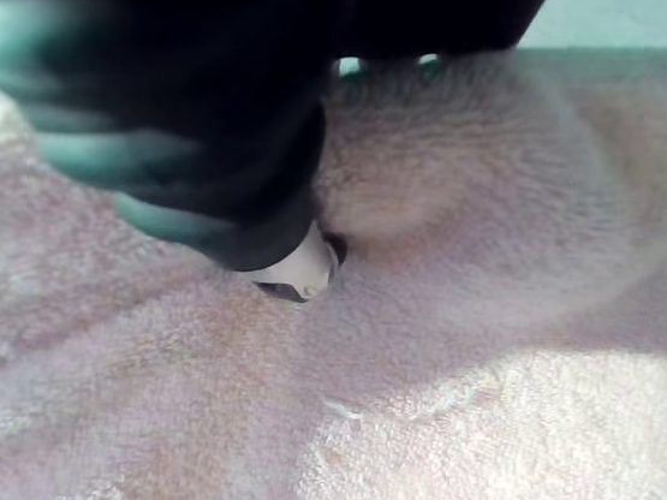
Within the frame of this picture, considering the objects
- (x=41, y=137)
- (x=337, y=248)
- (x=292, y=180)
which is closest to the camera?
(x=41, y=137)

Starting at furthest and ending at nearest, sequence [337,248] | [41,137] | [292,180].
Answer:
[337,248] → [292,180] → [41,137]

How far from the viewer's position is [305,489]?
0.106m

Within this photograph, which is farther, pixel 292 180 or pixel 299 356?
pixel 299 356

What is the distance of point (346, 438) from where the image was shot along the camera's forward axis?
11.0 cm

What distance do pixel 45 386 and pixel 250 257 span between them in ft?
0.307

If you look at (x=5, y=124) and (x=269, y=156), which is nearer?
(x=269, y=156)

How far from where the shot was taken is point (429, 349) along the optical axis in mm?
114

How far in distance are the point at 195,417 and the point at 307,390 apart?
3.5 centimetres

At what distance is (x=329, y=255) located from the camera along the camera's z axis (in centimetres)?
9.7

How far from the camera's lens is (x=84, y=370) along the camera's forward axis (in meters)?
0.115

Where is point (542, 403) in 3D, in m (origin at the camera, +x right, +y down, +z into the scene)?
(0.066, 0.049, 0.114)

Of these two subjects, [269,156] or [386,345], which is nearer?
[269,156]

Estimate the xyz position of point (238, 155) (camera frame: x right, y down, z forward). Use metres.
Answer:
(-0.016, -0.016, 0.059)

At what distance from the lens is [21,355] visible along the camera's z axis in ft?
0.397

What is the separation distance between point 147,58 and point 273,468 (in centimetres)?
10.8

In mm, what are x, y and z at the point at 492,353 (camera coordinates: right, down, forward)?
(49, 32, 112)

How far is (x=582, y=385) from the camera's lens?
0.387 ft

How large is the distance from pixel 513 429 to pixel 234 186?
0.112 m

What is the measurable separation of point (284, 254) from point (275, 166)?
0.028 m

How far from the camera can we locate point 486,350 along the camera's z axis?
0.368 ft

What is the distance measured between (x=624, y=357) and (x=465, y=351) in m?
0.063

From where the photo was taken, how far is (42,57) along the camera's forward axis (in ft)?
0.128
